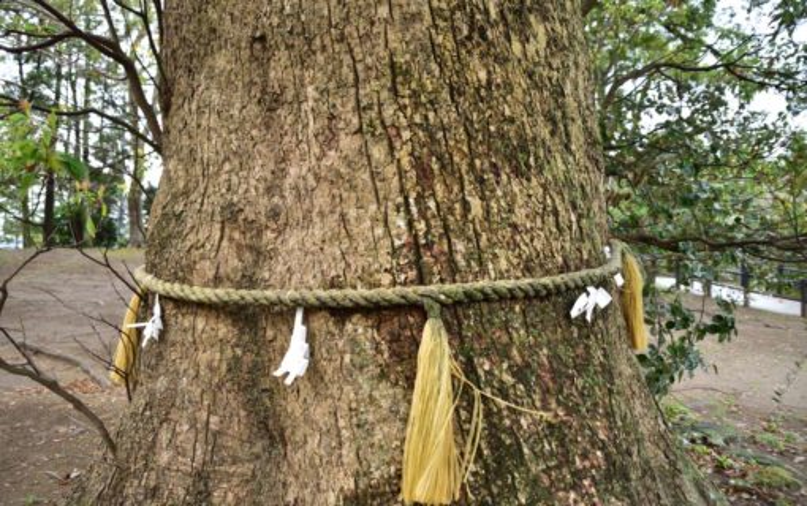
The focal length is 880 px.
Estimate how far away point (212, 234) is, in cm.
265.5
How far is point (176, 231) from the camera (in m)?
2.739
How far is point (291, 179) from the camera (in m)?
2.579
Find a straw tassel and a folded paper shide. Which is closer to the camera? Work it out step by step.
Straw tassel: at (633, 301), depth: about 307.8 cm
Folded paper shide: at (295, 353), depth: about 248.5 cm
Depths: 248.5 < 307.8
Closer to the camera: folded paper shide
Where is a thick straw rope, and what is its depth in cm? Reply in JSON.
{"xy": [386, 293], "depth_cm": 245.5}
